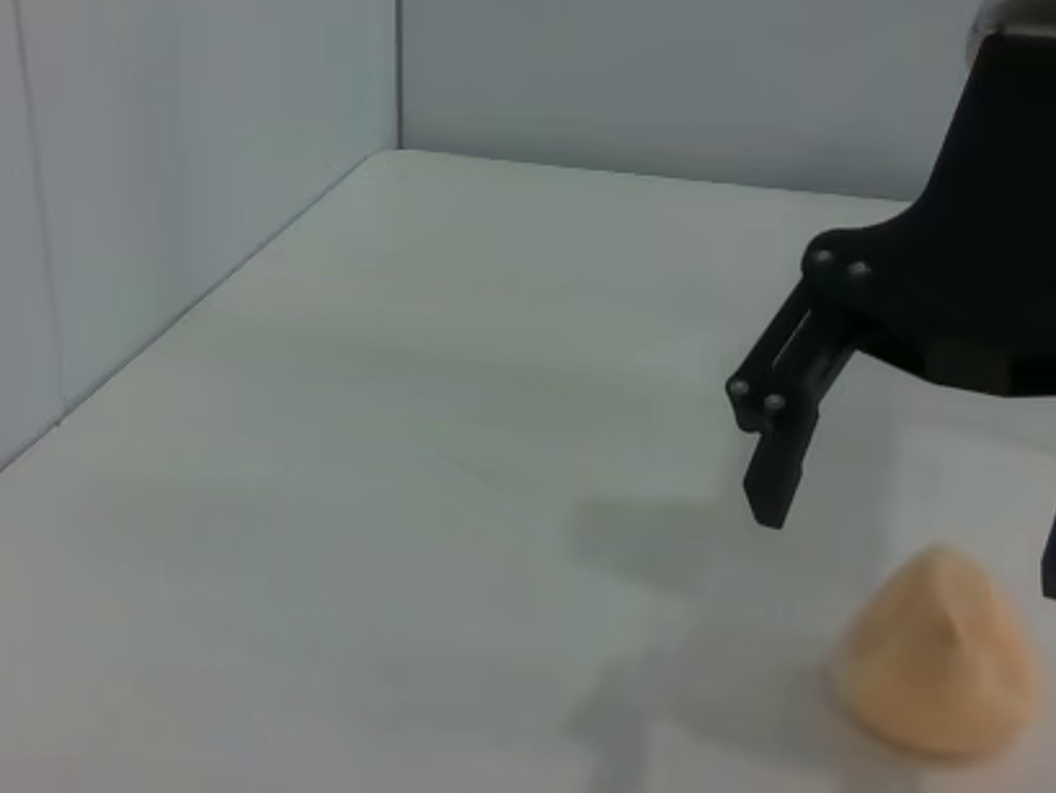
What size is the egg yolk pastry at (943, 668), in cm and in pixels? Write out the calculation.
Actual span ≈ 5.4 cm
Endpoints: (881, 739), (1006, 598)
Apparent span = √((1006 − 881)² + (739 − 598)²) = 188 px
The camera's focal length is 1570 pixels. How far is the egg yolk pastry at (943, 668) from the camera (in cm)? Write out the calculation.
Depth = focal length × actual span ÷ apparent span = 1570 × 5.4 ÷ 188 = 45.1 cm
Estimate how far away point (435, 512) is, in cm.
57.6
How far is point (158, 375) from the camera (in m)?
0.670
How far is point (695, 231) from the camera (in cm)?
82.7
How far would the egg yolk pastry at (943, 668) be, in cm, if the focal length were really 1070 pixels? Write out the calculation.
Depth = focal length × actual span ÷ apparent span = 1070 × 5.4 ÷ 188 = 30.7 cm
